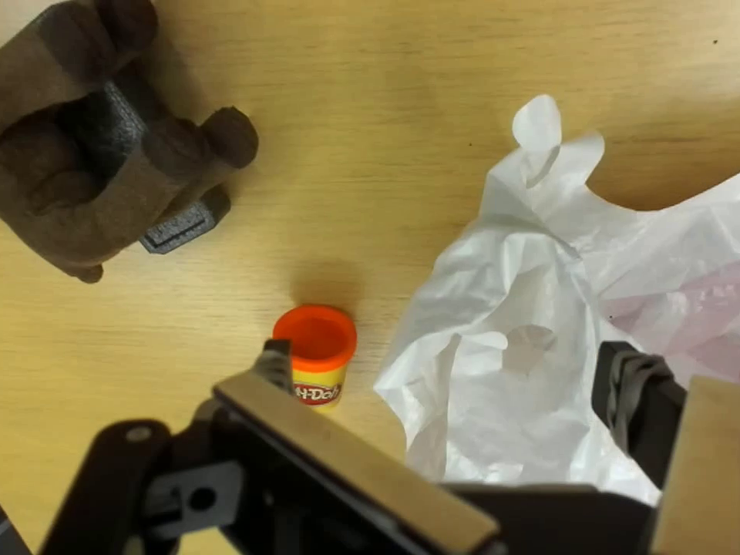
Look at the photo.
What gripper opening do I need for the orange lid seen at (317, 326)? ~2 in.
